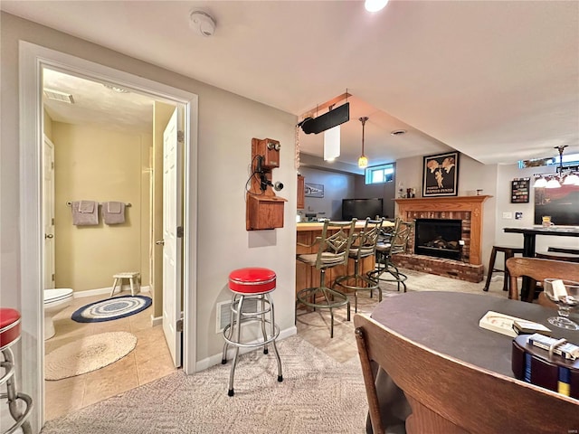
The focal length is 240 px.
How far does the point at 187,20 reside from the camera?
123 centimetres

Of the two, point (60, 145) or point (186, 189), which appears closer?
point (186, 189)

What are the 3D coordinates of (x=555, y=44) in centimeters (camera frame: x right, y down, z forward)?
(155, -100, 139)

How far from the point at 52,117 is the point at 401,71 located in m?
4.02

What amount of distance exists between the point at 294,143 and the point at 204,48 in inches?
44.1

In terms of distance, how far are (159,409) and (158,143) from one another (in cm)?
229

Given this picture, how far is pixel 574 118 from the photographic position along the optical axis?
245 cm

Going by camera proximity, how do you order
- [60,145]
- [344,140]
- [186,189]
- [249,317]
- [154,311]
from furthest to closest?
[344,140], [60,145], [154,311], [249,317], [186,189]

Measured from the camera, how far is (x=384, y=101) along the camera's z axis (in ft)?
7.03

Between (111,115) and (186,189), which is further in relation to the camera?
(111,115)

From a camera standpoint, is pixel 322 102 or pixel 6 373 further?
pixel 322 102

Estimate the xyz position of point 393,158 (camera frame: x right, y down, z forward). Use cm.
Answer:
(259, -146, 597)

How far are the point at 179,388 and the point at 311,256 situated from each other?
5.37 feet

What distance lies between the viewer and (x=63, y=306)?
2.30 m

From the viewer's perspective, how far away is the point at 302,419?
1.43 m

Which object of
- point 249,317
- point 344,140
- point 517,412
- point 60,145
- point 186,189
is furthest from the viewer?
point 344,140

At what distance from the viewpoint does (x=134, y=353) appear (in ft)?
6.81

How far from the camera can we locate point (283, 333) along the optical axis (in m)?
2.33

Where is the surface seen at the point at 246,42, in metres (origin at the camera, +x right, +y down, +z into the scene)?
(-0.25, -1.00, 1.37)

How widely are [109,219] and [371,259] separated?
4050 mm

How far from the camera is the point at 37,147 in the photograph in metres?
1.29

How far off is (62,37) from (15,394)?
1.87 m

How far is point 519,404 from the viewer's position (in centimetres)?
36
